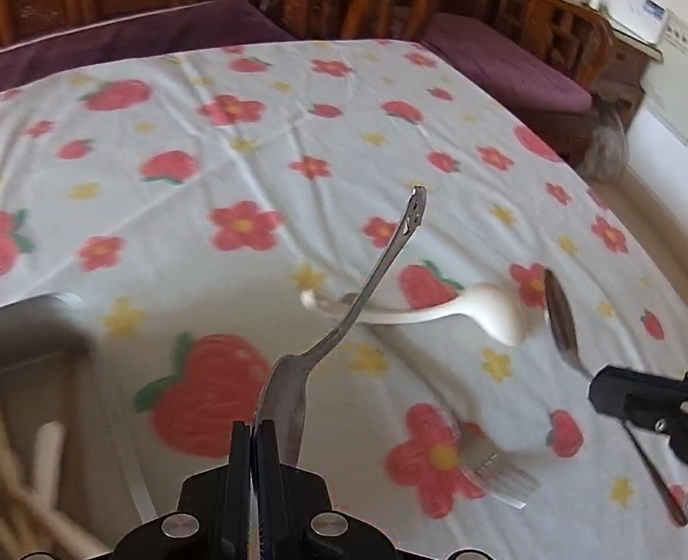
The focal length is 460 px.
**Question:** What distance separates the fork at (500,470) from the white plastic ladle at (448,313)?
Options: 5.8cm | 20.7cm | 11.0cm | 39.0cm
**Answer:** 11.0cm

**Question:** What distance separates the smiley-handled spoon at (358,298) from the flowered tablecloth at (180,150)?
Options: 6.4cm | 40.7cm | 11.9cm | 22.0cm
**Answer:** 22.0cm

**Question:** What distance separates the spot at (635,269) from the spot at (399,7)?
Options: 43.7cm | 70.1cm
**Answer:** 70.1cm

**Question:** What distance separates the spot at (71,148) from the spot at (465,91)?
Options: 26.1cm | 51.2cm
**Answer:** 51.2cm

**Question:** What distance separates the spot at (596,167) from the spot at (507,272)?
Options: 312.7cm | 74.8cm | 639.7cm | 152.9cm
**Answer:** 152.9cm

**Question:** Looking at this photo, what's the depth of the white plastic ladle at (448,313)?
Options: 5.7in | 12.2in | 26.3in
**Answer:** 12.2in

